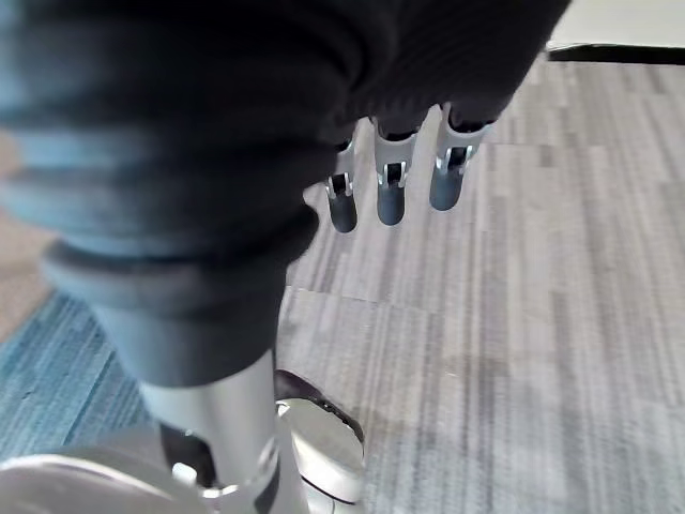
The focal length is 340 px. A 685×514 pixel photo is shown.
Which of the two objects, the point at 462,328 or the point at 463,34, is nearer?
the point at 463,34

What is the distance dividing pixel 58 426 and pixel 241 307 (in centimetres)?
67.2

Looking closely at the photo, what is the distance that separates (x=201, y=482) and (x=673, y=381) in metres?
0.649

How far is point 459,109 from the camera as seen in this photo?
4.35 inches

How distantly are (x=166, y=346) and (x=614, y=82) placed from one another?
1.111 metres

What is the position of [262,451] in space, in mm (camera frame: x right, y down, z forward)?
(-22, 62, 119)

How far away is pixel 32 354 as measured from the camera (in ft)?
2.023

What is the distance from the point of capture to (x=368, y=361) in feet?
1.780

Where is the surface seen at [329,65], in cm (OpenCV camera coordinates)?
(0.0, -3.7, 6.1)

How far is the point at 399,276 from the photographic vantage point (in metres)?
0.613

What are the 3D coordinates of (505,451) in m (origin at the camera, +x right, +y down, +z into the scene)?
(0.244, 0.242, 0.462)

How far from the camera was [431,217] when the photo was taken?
66.8 cm

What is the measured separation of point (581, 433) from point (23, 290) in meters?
1.017

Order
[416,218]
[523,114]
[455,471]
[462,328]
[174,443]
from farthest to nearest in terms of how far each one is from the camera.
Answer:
1. [523,114]
2. [416,218]
3. [462,328]
4. [455,471]
5. [174,443]

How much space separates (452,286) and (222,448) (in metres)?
0.544

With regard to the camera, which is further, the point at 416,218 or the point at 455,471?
the point at 416,218

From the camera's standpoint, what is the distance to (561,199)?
650 millimetres

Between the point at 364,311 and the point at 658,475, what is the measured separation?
17.28 inches

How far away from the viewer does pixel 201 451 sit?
0.349 ft

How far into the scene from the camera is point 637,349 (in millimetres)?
500

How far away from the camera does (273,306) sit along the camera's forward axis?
93mm

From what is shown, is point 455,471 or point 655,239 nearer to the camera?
point 455,471

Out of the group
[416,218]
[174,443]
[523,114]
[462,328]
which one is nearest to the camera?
[174,443]
